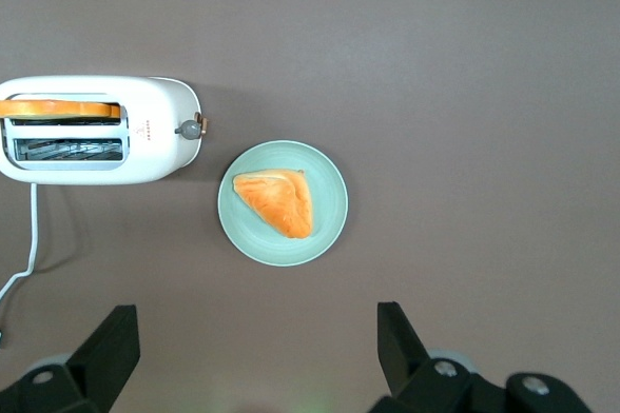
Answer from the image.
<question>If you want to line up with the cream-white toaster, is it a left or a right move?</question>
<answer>left</answer>
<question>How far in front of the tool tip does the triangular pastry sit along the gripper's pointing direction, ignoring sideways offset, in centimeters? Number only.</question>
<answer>44.0</answer>
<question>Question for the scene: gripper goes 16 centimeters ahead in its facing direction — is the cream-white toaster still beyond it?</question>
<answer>yes</answer>
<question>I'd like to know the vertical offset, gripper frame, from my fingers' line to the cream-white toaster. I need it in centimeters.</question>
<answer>up: 4.4</answer>
